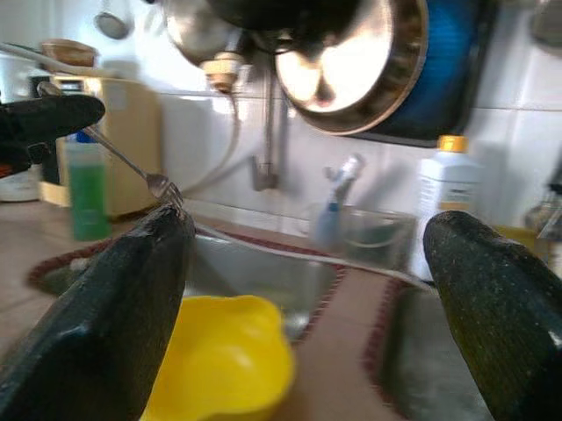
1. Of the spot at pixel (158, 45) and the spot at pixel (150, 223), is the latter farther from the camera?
No
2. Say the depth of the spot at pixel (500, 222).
0.586 m
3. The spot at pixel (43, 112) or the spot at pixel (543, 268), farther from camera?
The spot at pixel (43, 112)
